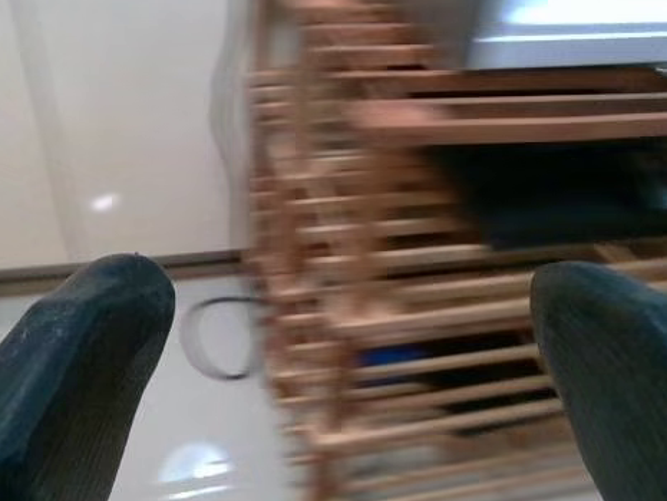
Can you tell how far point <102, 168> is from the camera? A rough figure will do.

88 cm

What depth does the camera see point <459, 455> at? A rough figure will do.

88 cm

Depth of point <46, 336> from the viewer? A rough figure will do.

7 cm

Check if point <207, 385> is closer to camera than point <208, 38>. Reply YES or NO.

NO

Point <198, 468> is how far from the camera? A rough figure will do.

85 cm

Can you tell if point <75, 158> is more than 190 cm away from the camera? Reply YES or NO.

NO

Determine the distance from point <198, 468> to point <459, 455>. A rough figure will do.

38 cm

